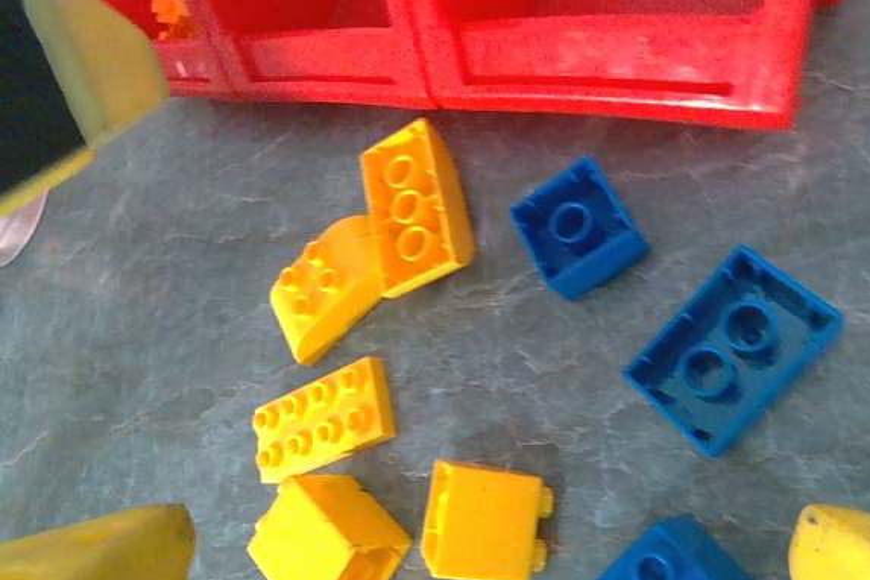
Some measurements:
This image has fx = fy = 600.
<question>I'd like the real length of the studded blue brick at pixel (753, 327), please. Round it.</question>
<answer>5 cm.</answer>
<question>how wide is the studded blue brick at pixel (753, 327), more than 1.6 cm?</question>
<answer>Yes.</answer>
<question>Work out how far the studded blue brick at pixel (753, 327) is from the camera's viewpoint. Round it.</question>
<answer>16 cm.</answer>
